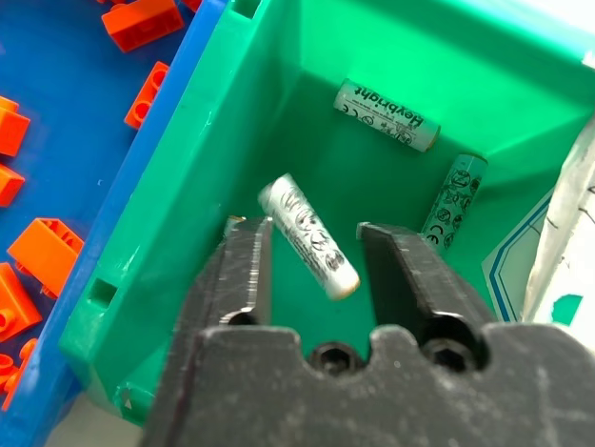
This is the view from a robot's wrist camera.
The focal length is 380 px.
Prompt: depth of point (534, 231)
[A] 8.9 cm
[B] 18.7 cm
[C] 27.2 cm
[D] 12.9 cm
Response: D

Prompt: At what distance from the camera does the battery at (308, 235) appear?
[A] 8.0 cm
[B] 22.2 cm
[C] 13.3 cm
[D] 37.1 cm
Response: C

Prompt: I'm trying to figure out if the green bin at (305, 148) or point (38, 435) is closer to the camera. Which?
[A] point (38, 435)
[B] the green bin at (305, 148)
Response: A

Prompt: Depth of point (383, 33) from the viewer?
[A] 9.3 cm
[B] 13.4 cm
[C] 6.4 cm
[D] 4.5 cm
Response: B

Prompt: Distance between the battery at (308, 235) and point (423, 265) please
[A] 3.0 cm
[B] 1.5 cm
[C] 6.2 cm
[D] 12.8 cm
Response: C

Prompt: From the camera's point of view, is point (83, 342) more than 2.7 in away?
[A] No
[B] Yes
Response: B

